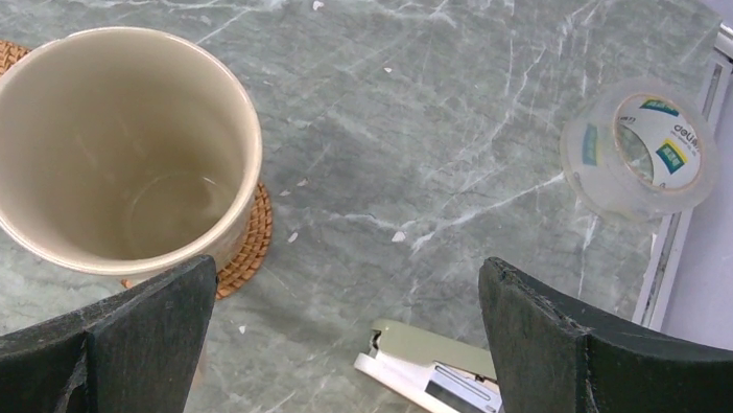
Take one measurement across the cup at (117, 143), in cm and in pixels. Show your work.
Actual span ≈ 9.1 cm
Edges: (96, 273), (137, 28)
Span in pixels = √((137 - 96)² + (273 - 28)²) = 248 px
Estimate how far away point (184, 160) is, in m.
0.268
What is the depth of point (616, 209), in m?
0.359
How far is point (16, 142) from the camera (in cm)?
15.9
